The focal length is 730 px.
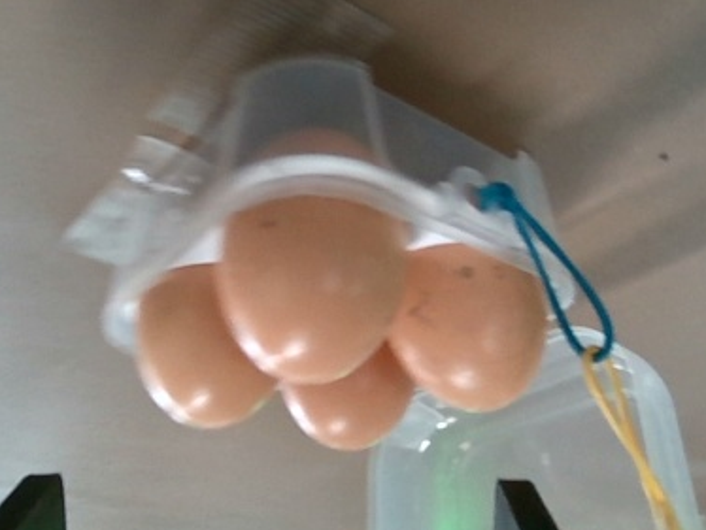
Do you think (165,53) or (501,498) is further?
(165,53)

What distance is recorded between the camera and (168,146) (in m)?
0.19

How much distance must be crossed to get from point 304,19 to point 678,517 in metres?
0.14

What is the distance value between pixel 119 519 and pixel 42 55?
542 mm

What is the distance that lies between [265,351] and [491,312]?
2.14 inches

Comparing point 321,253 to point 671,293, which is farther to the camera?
point 671,293

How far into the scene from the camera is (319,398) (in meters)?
0.20

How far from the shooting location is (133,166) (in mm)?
200

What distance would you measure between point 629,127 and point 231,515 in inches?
20.18

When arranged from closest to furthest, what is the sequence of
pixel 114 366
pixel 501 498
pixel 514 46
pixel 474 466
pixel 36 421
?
pixel 501 498
pixel 514 46
pixel 474 466
pixel 114 366
pixel 36 421

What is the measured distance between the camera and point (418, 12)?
6.07 inches

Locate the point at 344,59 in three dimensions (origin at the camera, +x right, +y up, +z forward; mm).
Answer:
(-2, 47, 166)

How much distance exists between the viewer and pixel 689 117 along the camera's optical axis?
18.5cm

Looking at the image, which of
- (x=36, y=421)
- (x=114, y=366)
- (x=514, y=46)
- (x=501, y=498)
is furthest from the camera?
(x=36, y=421)

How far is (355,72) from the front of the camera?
164 mm

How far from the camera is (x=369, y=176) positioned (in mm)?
150

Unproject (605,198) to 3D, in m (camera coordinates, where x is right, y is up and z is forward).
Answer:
(0.074, 0.020, 0.216)

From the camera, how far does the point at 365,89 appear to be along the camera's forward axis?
0.16 metres

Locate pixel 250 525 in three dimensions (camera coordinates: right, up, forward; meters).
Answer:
(-0.089, -0.224, 0.639)

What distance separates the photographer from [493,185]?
0.554ft

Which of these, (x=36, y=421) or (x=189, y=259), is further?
(x=36, y=421)

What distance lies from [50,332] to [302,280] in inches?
7.34

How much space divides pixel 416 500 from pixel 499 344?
99 mm
